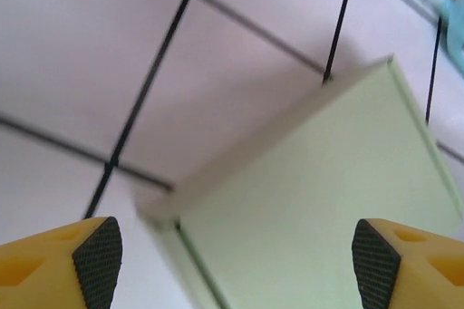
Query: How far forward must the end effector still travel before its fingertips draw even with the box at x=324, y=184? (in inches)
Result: about 2 in
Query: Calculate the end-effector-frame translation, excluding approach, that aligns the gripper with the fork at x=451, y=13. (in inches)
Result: right: 7 in and up: 0 in
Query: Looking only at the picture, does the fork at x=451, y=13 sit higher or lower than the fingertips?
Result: higher
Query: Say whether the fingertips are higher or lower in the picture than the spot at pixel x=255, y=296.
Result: higher
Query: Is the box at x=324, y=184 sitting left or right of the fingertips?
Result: right
